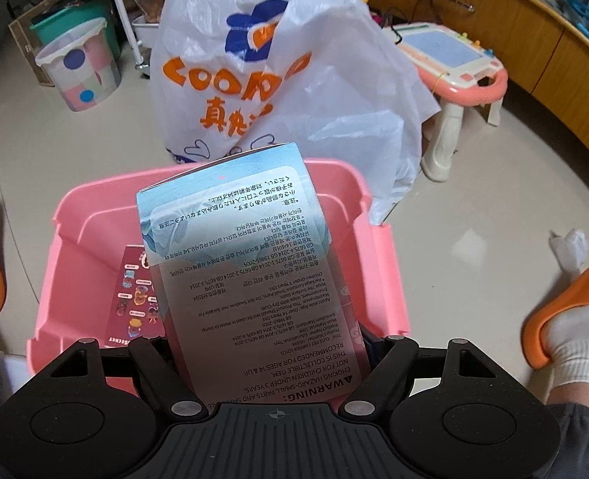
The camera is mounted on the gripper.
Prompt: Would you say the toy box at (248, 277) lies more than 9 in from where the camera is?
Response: No.

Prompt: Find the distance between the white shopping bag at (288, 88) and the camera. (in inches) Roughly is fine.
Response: 11

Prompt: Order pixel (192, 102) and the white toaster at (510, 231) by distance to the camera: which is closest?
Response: No white toaster visible.

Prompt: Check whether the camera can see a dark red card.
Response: Yes.

